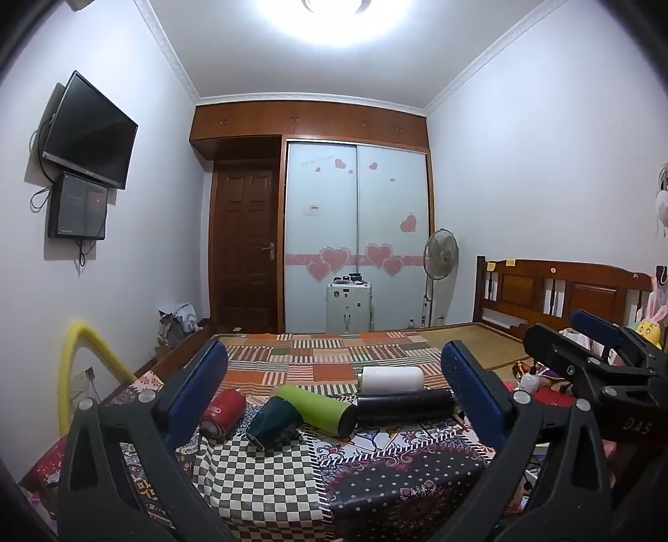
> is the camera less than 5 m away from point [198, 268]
Yes.
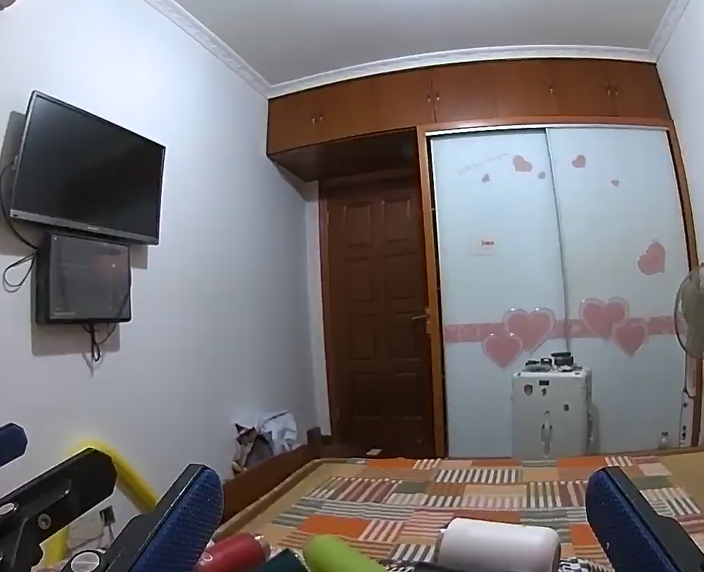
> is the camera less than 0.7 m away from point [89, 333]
No.
